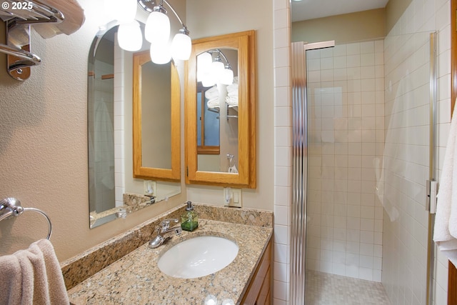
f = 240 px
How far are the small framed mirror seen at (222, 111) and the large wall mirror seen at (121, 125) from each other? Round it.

51 centimetres

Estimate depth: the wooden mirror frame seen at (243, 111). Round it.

122 centimetres

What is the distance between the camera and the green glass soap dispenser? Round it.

118 centimetres

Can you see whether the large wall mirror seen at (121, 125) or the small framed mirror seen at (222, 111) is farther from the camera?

the small framed mirror

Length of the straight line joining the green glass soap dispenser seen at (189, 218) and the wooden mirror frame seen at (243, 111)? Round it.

59 centimetres

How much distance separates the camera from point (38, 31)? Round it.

70 centimetres

